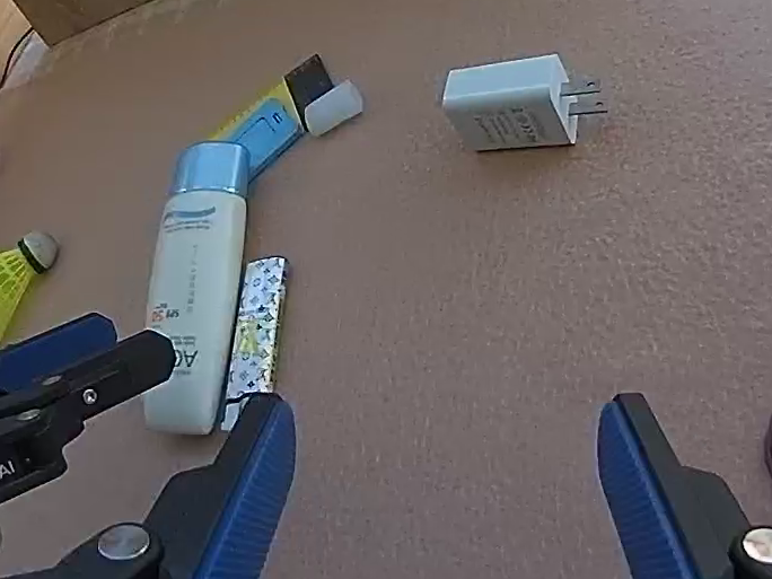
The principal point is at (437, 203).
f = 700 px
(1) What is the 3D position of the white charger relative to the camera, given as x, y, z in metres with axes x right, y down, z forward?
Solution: (0.027, -0.049, 0.267)
